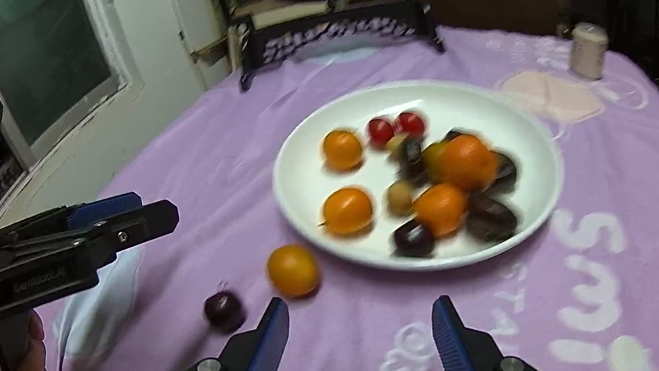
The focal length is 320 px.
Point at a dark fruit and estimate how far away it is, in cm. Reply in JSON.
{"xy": [415, 240], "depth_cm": 20.8}
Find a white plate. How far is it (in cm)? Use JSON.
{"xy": [303, 183], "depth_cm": 29.3}
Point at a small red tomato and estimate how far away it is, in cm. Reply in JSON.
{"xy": [380, 128], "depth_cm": 30.5}
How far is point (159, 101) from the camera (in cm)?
115.3
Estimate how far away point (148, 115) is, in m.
1.12
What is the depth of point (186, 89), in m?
1.26
